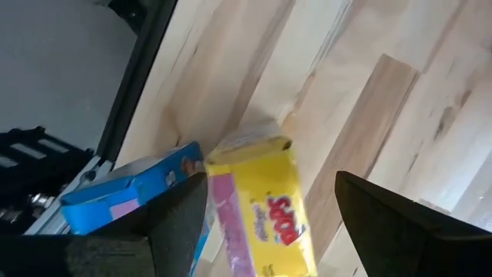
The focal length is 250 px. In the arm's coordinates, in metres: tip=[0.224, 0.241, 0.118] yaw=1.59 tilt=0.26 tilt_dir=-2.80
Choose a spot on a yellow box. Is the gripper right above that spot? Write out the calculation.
Yellow box: pixel (261, 208)
Going straight down, the gripper lands at: (274, 179)
Gap right in the picture ≈ -0.005 m
Gap up in the picture ≈ -0.013 m
Picture right, in the arm's axes = (cos(yaw), sin(yaw)) = (cos(1.59), sin(1.59)) = (-0.019, 1.000)
Picture up, in the arm's axes = (-sin(yaw), cos(yaw)) = (-1.000, -0.019)
Move = gap right * picture right + gap up * picture up = -0.005 * (-0.019, 1.000) + (-0.013) * (-1.000, -0.019) = (0.013, -0.005) m
Goal = tip + move = (0.224, 0.241) + (0.013, -0.005) = (0.237, 0.236) m
Distance to move = sqrt(0.013^2 + (-0.005)^2) = 0.014 m
Lined up (within 0.02 m)? 0.014 < 0.02, so yes
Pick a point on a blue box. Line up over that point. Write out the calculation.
Blue box: pixel (131, 191)
Going straight down, the gripper lands at: (274, 179)
Gap right in the picture ≈ -0.067 m
Gap up in the picture ≈ -0.008 m
Picture right, in the arm's axes = (cos(yaw), sin(yaw)) = (cos(1.59), sin(1.59)) = (-0.019, 1.000)
Picture up, in the arm's axes = (-sin(yaw), cos(yaw)) = (-1.000, -0.019)
Move = gap right * picture right + gap up * picture up = -0.067 * (-0.019, 1.000) + (-0.008) * (-1.000, -0.019) = (0.009, -0.067) m
Goal = tip + move = (0.224, 0.241) + (0.009, -0.067) = (0.233, 0.174) m
Distance to move = sqrt(0.009^2 + (-0.067)^2) = 0.068 m
Lined up already (within 0.02 m)? 0.068 >= 0.02, so no
